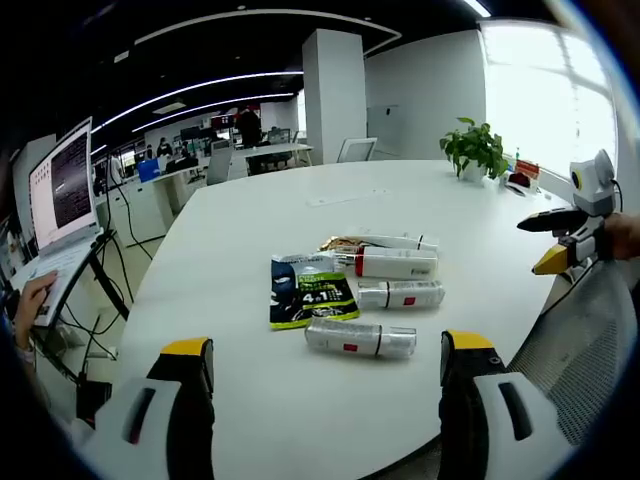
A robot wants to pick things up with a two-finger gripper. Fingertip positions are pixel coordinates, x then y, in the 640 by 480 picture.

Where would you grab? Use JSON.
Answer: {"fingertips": [[351, 318], [372, 372]]}

